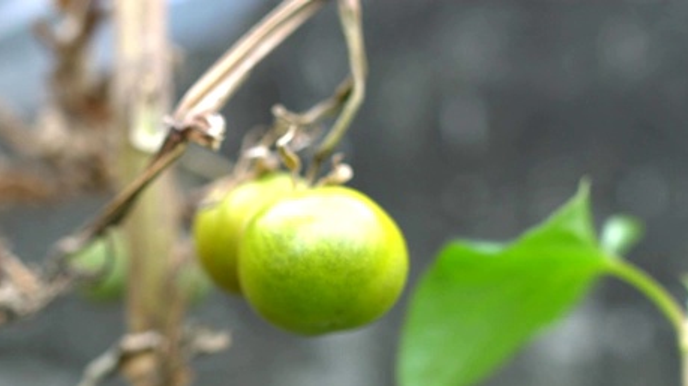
> the depth at the spot at (x=326, y=199) (centimetres)? No need to be exact. Leave out the unit.
30
> Estimate, in the real 3D scene, the distance from the green leaf at (x=487, y=311) to the green tomato at (x=323, y=261). Give it in centimetres. No need to be exact. Leave out the unit.
8
> what is distance of the green tomato at (x=323, y=261) to the camera
Give it in centimetres. No need to be exact. Leave out the unit.
30
> Let me check the distance from the spot at (x=441, y=347) to the spot at (x=537, y=271). Give it in centimetres. No need to be exact. Leave out the unit.
3
> what depth is the spot at (x=537, y=271) at
Give it in centimetres. No need to be exact. Leave out the unit.
37
> Could you tell me how far apart the spot at (x=153, y=36) and the spot at (x=326, y=199) really are (centimetres)? No need to be exact. Leave out the unit.
10
